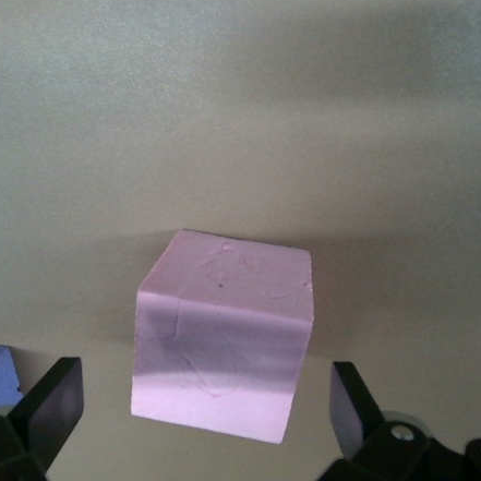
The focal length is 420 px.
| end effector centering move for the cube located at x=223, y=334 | right: 7 millimetres, then up: 23 millimetres |
